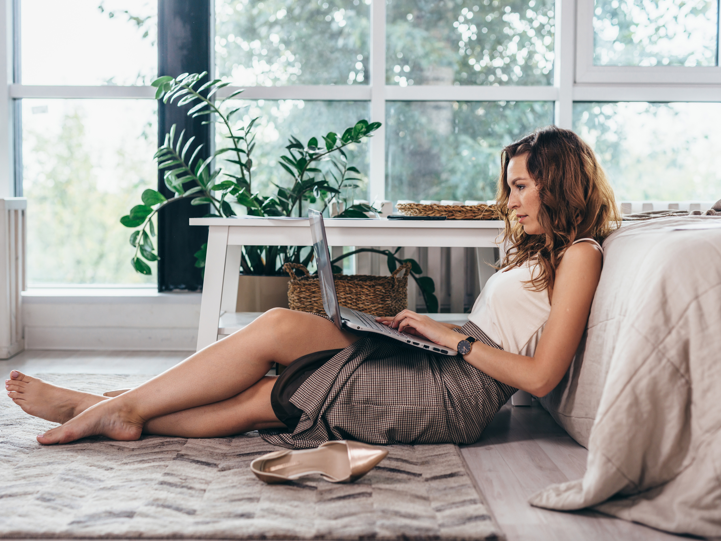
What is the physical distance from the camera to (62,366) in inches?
92.0

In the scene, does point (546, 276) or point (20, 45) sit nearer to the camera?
point (546, 276)

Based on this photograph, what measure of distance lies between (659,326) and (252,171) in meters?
2.06

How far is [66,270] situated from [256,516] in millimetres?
2244

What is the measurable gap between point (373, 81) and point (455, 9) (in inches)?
18.6

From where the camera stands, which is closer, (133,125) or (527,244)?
(527,244)

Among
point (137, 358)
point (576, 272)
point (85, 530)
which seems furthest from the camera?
point (137, 358)

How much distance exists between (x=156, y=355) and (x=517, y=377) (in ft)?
5.85

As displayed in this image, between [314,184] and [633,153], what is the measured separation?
1.50 meters

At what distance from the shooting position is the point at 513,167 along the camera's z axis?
1375 millimetres

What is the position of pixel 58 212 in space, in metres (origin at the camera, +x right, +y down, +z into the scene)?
(-1.39, -0.27, 2.83)

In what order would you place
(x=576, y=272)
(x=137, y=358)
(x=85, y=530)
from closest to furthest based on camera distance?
1. (x=85, y=530)
2. (x=576, y=272)
3. (x=137, y=358)

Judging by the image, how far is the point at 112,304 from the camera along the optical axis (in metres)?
2.72

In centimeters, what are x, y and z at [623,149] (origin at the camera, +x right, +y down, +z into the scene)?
(117, -54, 282)

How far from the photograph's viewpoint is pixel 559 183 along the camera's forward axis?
1.32m

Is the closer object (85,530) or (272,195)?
(85,530)

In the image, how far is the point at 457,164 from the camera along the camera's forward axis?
278 centimetres

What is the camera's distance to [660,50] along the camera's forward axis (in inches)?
108

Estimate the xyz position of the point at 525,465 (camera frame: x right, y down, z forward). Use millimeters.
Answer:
(352, 416, 1341)

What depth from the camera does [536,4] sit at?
8.97ft

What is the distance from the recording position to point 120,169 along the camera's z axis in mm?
2819

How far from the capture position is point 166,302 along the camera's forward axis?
272 centimetres

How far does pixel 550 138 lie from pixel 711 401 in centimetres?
62
